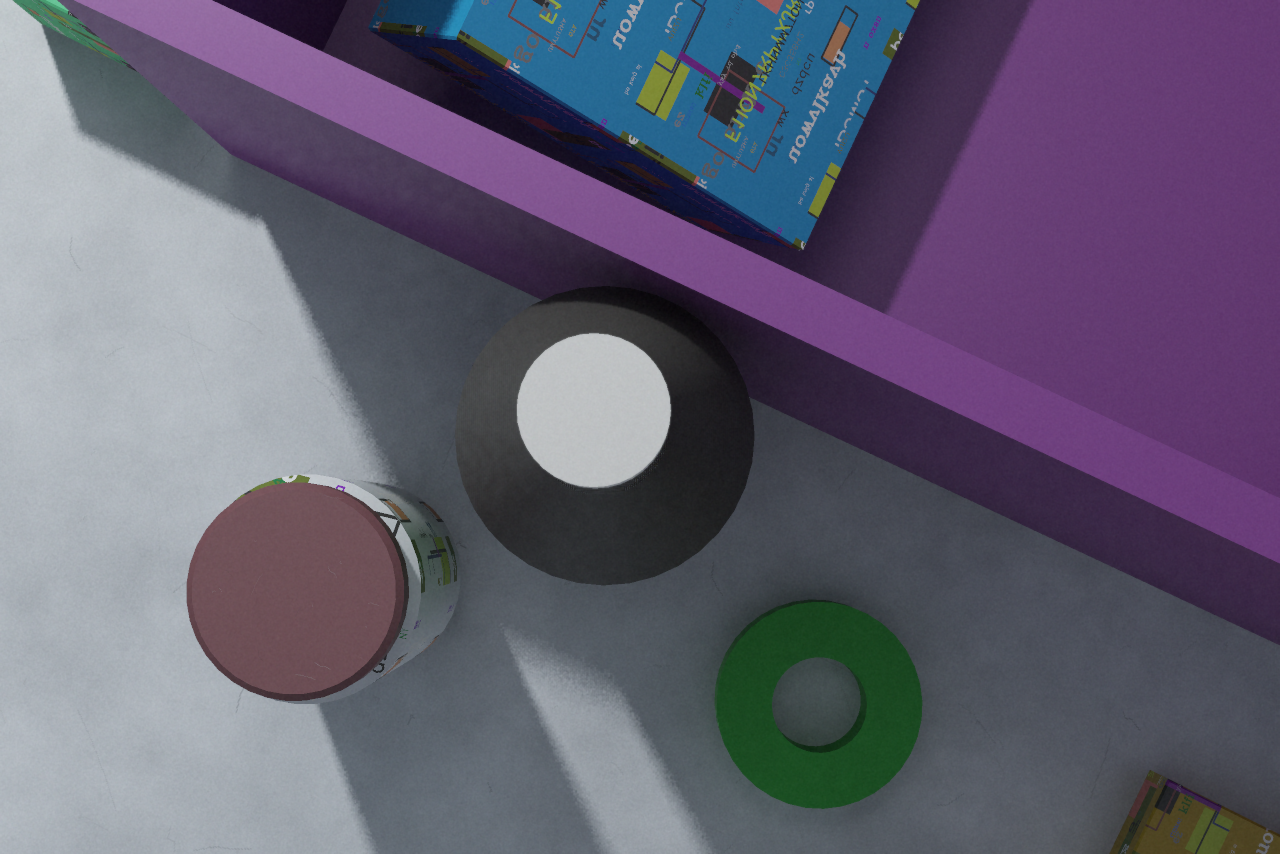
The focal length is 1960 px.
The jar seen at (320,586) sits 0.532m from the camera.
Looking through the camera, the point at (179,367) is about 0.683m away.
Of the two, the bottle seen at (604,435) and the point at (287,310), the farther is the point at (287,310).
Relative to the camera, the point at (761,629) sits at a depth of 0.660m.
